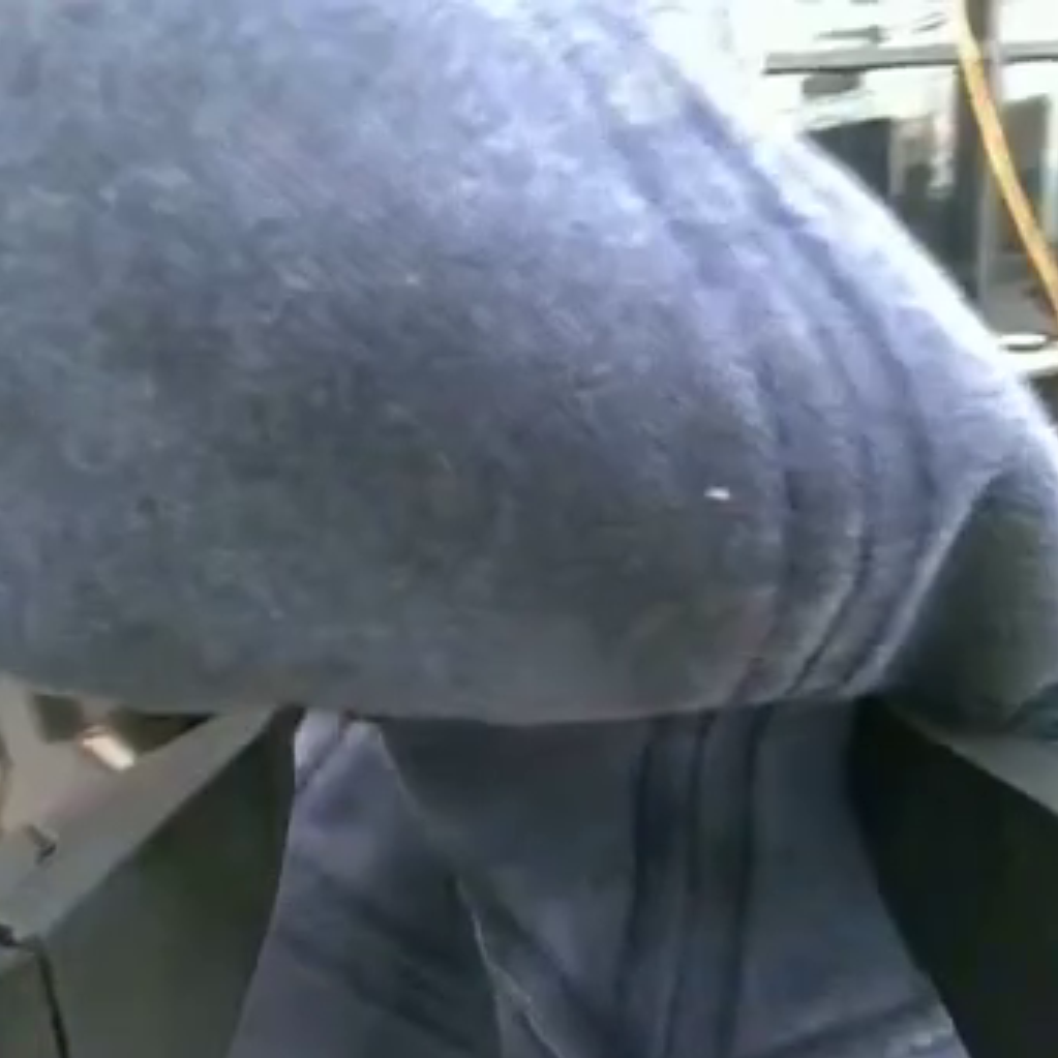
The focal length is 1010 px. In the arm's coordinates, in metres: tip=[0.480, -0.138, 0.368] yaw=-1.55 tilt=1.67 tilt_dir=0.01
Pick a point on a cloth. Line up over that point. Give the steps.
Cloth: pixel (361, 373)
Going straight down, the gripper lands at: (603, 792)
Gap right in the picture ≈ -0.016 m
Gap up in the picture ≈ -0.031 m, after correcting for the viewing angle (in raw pixels, the point is above the landing spot)
Picture right, in the arm's axes = (cos(yaw), sin(yaw)) = (cos(-1.55), sin(-1.55)) = (0.021, -1.000)
Picture up, in the arm's axes = (-sin(yaw), cos(yaw)) = (1.000, 0.021)
Move = gap right × picture right + gap up × picture up = -0.016 × (0.021, -1.000) + (-0.031) × (1.000, 0.021) = (-0.031, 0.015) m
New position = tip + move = (0.480, -0.138) + (-0.031, 0.015) = (0.449, -0.123) m
Distance to move = √((-0.031)² + 0.015²) = 0.034 m
Lined up before the move (within 0.02 m)? 0.034 ≥ 0.02, so no
